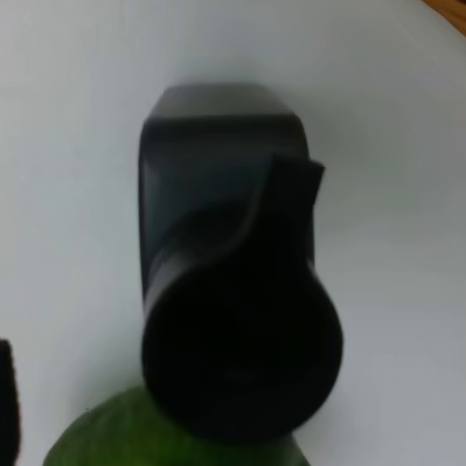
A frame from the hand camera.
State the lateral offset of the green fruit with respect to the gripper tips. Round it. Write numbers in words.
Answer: Left four centimetres.
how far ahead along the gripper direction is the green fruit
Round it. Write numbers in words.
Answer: Eight centimetres.
